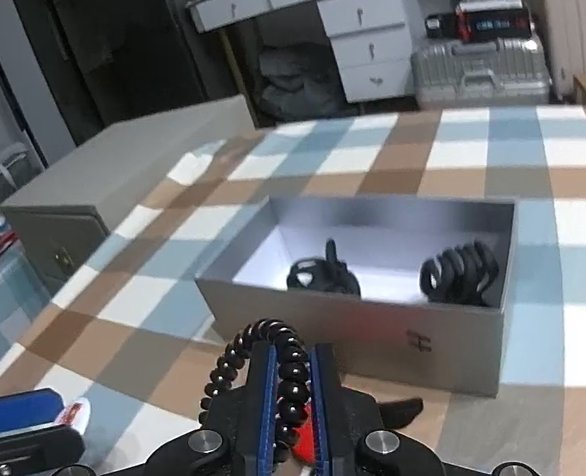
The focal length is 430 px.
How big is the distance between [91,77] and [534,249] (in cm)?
264.2

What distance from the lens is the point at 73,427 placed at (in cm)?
16.7

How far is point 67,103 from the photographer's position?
256.4cm

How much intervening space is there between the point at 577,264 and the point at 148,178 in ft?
1.73

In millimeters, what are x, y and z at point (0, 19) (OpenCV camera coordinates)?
(-2066, -1552, 2263)

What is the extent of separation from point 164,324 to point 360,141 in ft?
1.10

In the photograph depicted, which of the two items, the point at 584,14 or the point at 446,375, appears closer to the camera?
the point at 446,375

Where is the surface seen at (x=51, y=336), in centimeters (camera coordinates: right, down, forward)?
(-23.9, 9.7, 37.3)

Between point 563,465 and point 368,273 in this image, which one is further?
point 368,273

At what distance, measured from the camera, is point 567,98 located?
133.9cm

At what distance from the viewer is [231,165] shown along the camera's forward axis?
1.937 feet

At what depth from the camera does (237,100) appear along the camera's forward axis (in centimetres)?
73.0

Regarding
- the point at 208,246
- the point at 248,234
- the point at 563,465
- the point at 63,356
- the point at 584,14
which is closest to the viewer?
the point at 563,465

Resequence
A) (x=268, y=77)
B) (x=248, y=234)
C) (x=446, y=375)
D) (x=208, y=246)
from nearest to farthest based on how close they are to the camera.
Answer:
(x=446, y=375) → (x=248, y=234) → (x=208, y=246) → (x=268, y=77)

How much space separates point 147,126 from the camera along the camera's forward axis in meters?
0.80

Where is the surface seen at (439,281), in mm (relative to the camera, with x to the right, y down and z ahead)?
(81, 24, 232)

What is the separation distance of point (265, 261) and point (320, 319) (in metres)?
0.11

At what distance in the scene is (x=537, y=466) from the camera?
162mm

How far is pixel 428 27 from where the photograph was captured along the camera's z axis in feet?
4.55

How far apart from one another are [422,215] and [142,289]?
0.875 ft

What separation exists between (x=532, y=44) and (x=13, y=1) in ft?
9.81

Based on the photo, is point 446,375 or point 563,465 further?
point 446,375

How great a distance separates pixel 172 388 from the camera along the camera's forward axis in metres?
0.28
